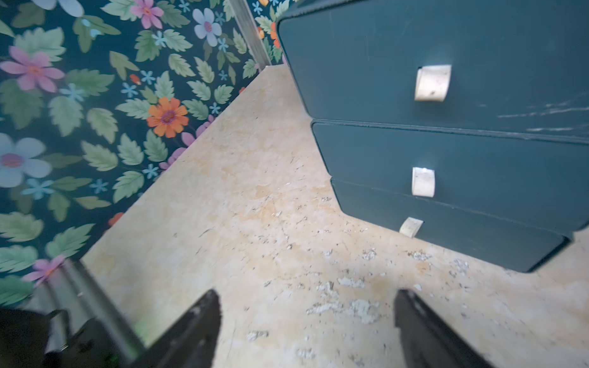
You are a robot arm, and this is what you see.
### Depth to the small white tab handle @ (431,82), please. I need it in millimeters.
102mm

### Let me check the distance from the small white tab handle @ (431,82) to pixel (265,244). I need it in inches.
10.4in

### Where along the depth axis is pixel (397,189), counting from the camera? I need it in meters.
0.189m

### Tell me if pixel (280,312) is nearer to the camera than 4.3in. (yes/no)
No

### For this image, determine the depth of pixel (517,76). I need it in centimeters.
9.3cm

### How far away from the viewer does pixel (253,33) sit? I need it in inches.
27.4in

